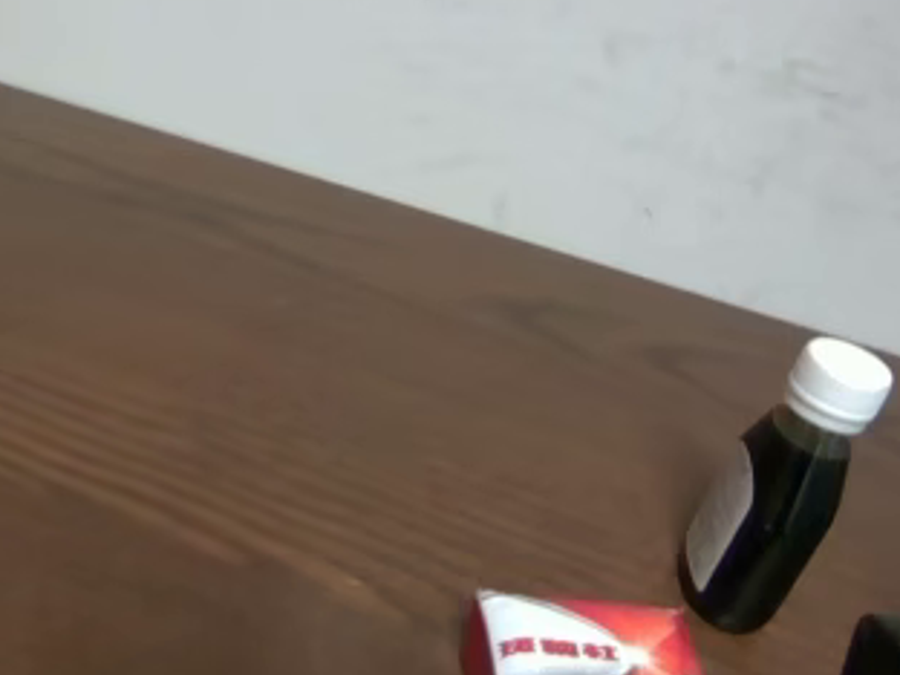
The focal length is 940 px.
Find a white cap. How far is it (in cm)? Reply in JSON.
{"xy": [837, 376], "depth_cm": 30.8}
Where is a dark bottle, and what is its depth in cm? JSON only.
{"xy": [774, 497], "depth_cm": 32.8}
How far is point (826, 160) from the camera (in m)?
0.538
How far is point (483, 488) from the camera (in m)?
0.394
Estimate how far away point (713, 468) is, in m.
0.440
